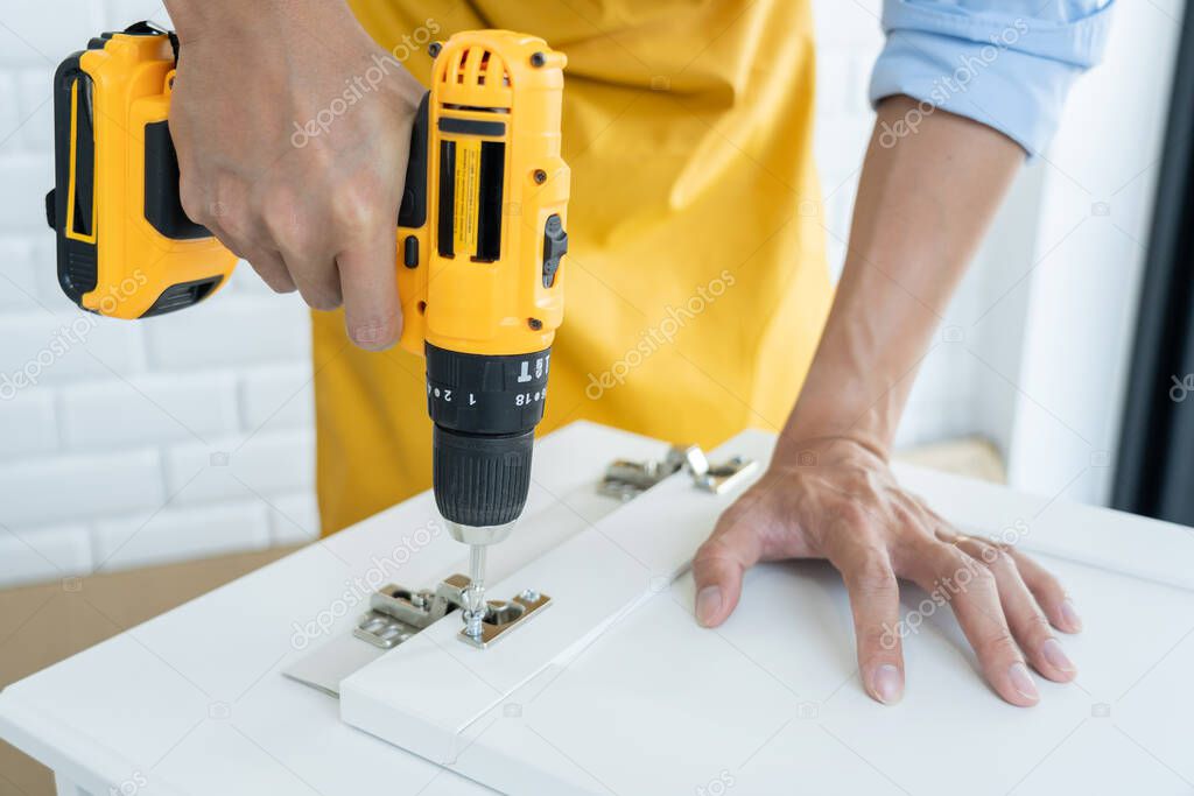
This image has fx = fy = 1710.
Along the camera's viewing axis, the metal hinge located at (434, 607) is 705 millimeters out.
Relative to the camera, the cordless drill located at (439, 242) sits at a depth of 637 millimeters.
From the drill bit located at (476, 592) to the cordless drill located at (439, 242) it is 140 millimeters.
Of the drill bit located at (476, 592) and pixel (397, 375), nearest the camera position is the drill bit located at (476, 592).
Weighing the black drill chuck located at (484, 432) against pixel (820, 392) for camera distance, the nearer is the black drill chuck located at (484, 432).
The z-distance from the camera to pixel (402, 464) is 943 millimeters.
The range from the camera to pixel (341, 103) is 640 millimeters.
